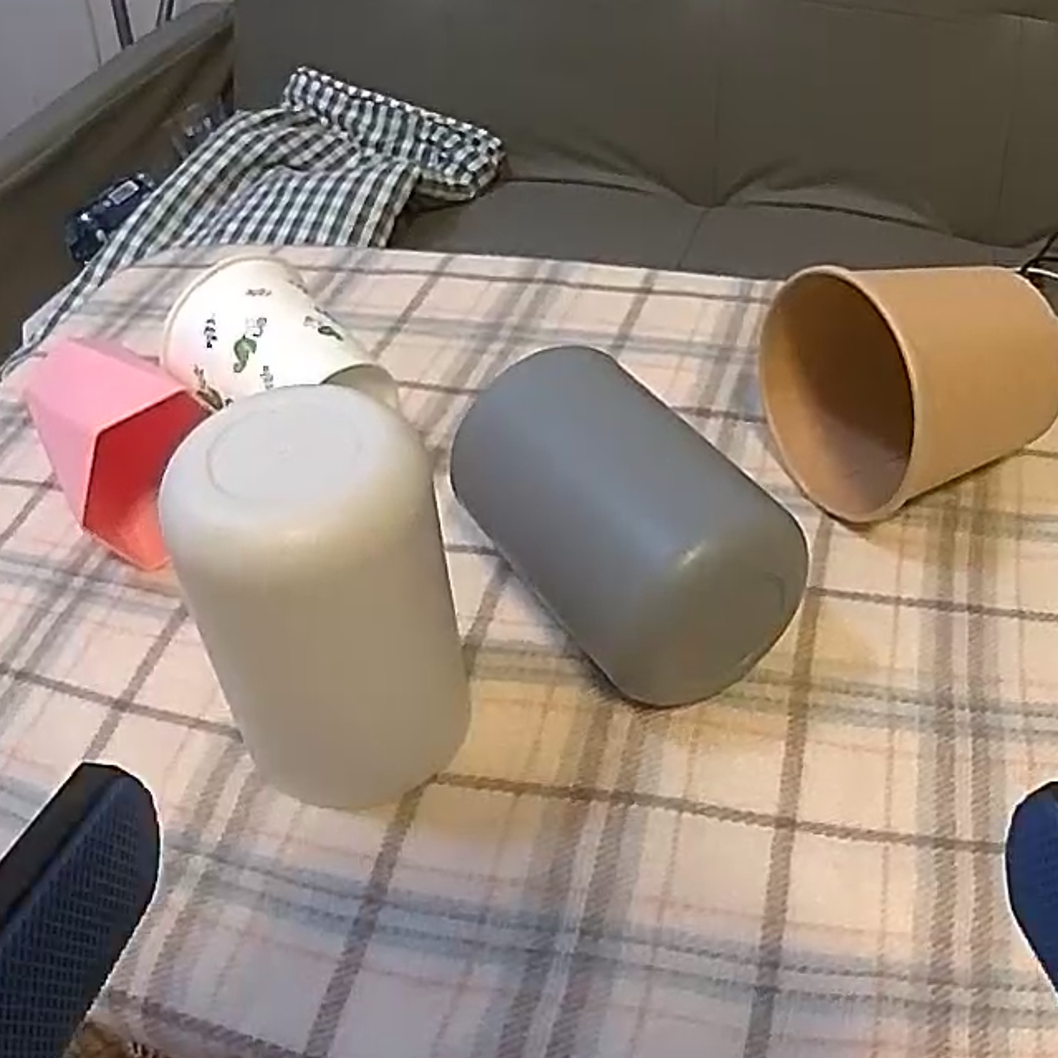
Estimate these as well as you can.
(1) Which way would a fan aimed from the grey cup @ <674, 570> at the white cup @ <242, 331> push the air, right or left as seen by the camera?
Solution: left
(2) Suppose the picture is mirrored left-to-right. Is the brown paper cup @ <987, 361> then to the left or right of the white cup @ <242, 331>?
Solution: left
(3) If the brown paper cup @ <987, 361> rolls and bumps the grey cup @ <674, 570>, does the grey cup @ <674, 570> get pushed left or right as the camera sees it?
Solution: left
